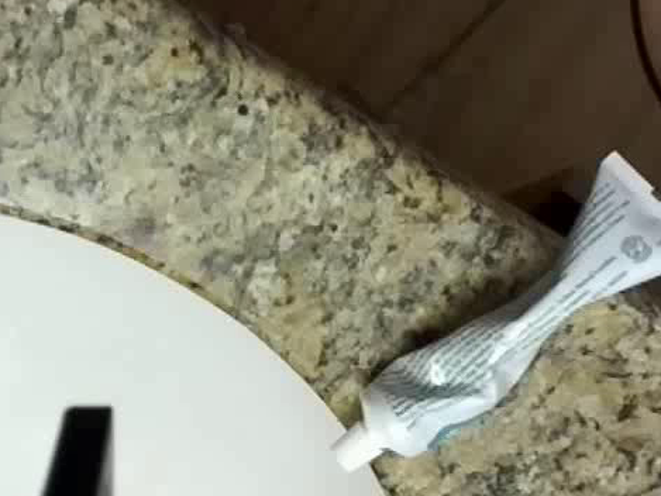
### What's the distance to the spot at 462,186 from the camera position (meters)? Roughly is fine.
0.41 m.

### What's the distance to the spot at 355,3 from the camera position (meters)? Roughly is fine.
1.16 m.

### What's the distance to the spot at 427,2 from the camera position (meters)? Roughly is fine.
1.17 m.

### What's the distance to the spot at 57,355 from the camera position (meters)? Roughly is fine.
0.43 m.

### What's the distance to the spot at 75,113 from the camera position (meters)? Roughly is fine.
0.40 m.

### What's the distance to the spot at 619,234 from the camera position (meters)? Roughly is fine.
0.39 m.

